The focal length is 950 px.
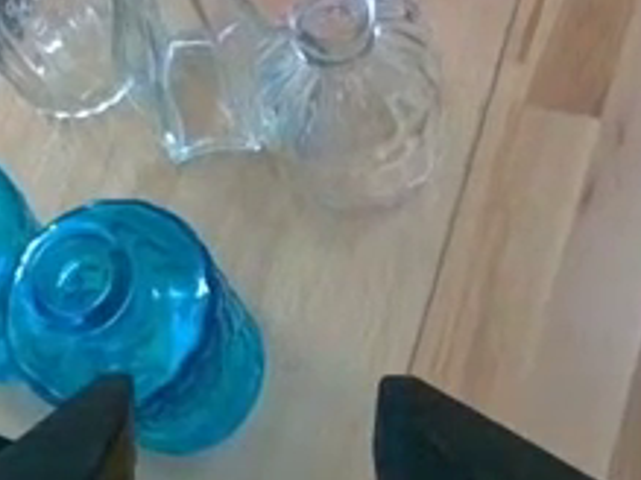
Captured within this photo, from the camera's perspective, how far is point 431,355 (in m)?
0.473

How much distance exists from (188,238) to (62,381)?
52 millimetres

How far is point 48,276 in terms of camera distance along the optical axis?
24.3cm

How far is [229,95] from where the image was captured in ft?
1.122

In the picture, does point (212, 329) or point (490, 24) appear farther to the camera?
point (490, 24)

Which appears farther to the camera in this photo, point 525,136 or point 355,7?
point 525,136

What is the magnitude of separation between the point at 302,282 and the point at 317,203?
0.099 feet

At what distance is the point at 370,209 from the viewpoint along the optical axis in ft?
1.131

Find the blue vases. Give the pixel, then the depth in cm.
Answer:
(21, 294), 24.4 cm

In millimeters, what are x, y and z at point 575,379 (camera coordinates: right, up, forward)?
(116, -65, 462)

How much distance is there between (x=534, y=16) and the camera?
52.9 cm

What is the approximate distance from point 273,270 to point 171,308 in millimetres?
95

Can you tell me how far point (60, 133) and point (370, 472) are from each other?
177 millimetres

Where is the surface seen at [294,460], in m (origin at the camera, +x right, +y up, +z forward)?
(-0.010, -0.074, 0.317)

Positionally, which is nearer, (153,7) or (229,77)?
(153,7)

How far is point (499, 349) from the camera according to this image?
470 millimetres

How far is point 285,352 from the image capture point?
1.081ft

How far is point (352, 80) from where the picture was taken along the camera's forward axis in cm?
29.8
